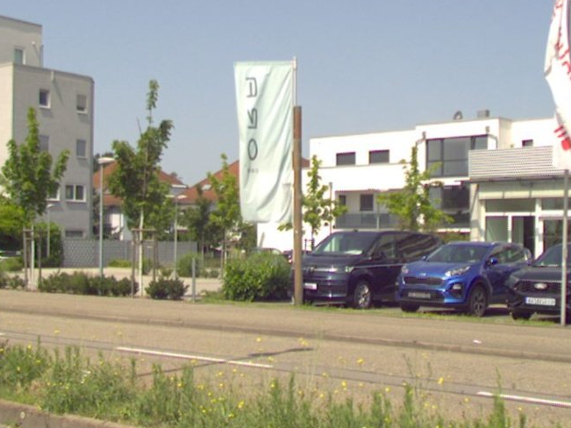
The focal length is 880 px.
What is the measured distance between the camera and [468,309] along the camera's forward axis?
18581mm

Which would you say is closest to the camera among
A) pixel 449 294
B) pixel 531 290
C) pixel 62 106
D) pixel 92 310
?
pixel 531 290

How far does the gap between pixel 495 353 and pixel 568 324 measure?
11.6 feet

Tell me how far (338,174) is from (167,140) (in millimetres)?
36407

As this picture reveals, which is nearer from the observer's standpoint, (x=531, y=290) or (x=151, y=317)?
(x=531, y=290)

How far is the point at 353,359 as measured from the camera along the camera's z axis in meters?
12.4

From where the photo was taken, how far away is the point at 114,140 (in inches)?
929

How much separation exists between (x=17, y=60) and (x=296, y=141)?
52579mm

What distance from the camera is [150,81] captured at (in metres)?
23.5

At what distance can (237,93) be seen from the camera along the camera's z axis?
21.8 metres

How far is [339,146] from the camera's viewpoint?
6201 cm

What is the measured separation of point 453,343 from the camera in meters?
13.7

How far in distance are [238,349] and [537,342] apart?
4643mm

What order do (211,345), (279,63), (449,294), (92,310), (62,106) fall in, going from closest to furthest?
(211,345)
(449,294)
(92,310)
(279,63)
(62,106)

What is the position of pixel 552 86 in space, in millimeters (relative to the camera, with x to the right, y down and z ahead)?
(4719, -2199, 15767)

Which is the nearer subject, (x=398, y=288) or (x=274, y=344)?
(x=274, y=344)

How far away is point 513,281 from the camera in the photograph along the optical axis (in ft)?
57.0

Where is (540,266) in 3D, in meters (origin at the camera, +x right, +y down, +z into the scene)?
(5.13, 1.03, 17.87)

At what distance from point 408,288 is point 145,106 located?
9113 millimetres

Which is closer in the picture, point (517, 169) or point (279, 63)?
point (279, 63)

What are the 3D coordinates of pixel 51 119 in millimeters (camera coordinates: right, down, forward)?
(-17692, -6905, 65394)

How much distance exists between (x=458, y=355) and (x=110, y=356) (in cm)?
504

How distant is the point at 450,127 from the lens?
54.5m
